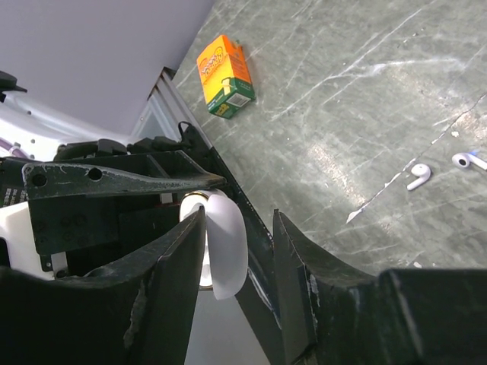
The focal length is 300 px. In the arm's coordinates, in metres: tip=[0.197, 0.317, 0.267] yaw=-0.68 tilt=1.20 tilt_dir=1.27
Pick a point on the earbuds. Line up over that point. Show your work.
Earbuds: pixel (422, 172)
Where the gripper would land: (241, 218)
Error right in the picture ~ 0.027 m
Error up in the picture ~ 0.055 m
Picture right, in the arm's axes = (cos(yaw), sin(yaw)) = (cos(-0.68), sin(-0.68)) = (0.778, -0.629)
Picture up, in the arm's axes = (-sin(yaw), cos(yaw)) = (0.629, 0.778)
Move = error right * picture right + error up * picture up = 0.027 * (0.778, -0.629) + 0.055 * (0.629, 0.778) = (0.056, 0.026) m
Goal = tip + move = (0.197, 0.317) + (0.056, 0.026) = (0.253, 0.343) m
Length of the move = sqrt(0.056**2 + 0.026**2) = 0.062 m
Lined up to begin with (within 0.02 m)? 0.062 >= 0.02, so no
